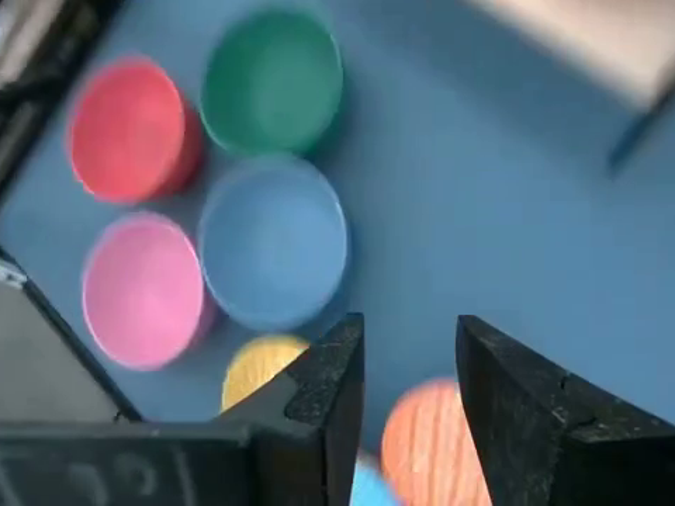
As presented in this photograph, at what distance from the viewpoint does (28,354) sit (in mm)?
582

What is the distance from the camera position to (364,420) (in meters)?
0.45

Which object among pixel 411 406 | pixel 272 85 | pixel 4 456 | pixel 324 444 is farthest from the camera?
pixel 272 85

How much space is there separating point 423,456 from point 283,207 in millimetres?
278

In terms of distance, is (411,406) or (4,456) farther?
(411,406)

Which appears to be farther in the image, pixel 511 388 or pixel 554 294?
pixel 554 294

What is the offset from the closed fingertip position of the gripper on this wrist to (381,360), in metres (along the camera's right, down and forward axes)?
(0.027, 0.089, 0.347)

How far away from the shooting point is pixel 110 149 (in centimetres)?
53.7

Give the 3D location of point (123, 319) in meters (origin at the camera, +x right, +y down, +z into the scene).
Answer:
(-0.228, 0.071, 0.502)

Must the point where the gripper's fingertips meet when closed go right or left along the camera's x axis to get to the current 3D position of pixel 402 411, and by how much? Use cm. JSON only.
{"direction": "right", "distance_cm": 3.9}

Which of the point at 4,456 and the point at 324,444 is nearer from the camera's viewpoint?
the point at 4,456

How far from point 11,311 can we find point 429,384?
0.52 meters

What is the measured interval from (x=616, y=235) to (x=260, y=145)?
1.178ft

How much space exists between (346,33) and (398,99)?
0.10 metres

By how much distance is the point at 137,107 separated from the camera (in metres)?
0.52

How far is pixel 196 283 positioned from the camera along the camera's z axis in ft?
1.60

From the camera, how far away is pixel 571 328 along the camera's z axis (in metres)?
0.41

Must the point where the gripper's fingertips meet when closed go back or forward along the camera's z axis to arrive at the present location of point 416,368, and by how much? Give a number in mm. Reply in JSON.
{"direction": "forward", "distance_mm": 337}

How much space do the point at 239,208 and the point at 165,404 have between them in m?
0.24

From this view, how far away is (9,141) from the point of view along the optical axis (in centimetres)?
60.9

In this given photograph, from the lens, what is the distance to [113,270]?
1.670ft

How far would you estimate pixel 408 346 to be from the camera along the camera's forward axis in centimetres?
44.9

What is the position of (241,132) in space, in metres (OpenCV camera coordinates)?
(-0.102, -0.128, 0.497)

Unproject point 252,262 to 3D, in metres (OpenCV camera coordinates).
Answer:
(-0.088, 0.010, 0.485)

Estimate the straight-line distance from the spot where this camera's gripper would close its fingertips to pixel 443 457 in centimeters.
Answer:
32.3

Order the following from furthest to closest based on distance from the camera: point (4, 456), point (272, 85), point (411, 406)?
point (272, 85)
point (411, 406)
point (4, 456)

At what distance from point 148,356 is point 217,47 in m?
0.33
